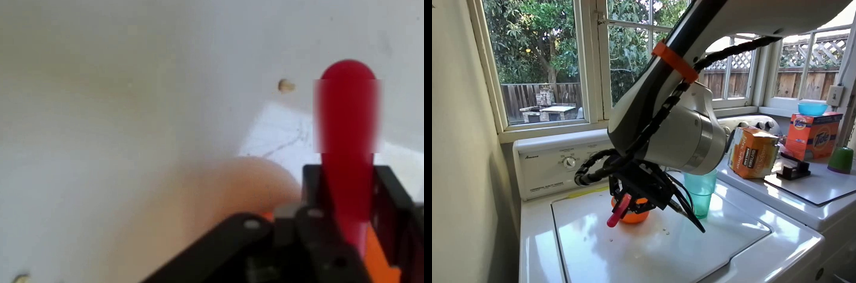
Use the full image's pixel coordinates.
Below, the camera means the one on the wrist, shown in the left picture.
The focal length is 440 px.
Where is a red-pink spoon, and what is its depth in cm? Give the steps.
Position in the image: (349, 121)
Edges: (321, 154), (373, 154)
Span in pixels = 373 - 321 = 52 px
True span: about 1.9 cm
Distance from the camera = focal length * true span / span in pixels = 440 * 1.9 / 52 = 16.1 cm
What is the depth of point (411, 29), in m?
0.254
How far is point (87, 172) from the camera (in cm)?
18.5
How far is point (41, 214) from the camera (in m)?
0.181
